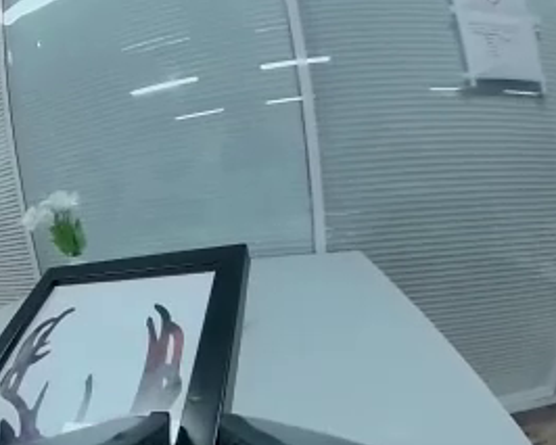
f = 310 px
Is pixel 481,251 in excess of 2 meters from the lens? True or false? False.
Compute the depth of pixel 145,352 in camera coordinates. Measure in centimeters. 12.2 centimeters from the camera.
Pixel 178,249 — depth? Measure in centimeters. Looks like 99.1 centimeters.
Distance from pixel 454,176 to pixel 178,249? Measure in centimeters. ~91.2 centimeters
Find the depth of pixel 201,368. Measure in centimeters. About 11.6 centimeters from the camera.
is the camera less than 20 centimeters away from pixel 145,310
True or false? True.
